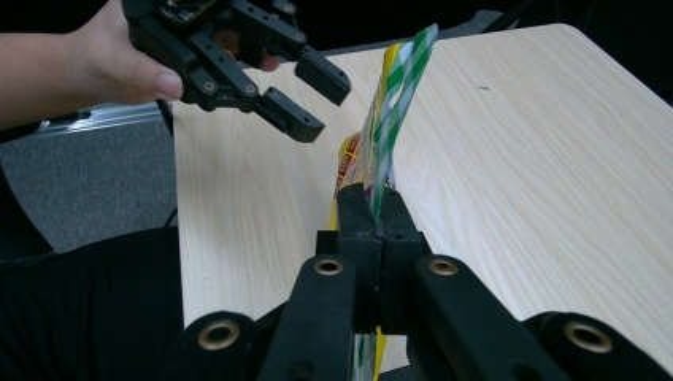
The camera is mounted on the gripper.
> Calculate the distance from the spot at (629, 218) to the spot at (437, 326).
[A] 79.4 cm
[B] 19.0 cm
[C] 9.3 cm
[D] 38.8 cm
D
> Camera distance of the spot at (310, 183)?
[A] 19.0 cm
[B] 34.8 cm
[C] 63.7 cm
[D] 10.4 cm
B
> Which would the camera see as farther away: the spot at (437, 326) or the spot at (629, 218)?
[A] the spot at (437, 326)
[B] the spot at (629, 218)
B
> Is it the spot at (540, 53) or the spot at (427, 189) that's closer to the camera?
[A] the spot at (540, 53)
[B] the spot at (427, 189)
B
